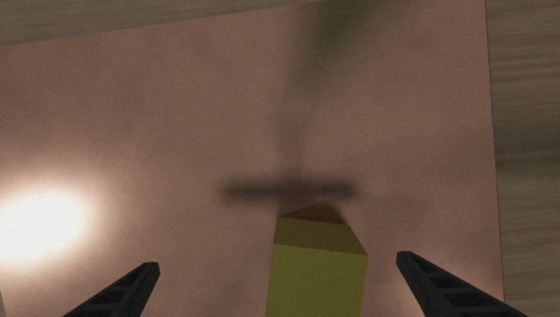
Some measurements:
- Is my end effector aligned on the block at column 315, row 270 inside 2 centimeters?
[1] No [2] Yes
- [1] No
- Is my end effector aligned on the spot at pixel column 404, row 315 inside 5 centimeters?
[1] Yes [2] No
- [2] No
- Is my end effector aligned on the spot at pixel column 378, row 162 inside 3.1 centimeters?
[1] Yes [2] No
- [2] No
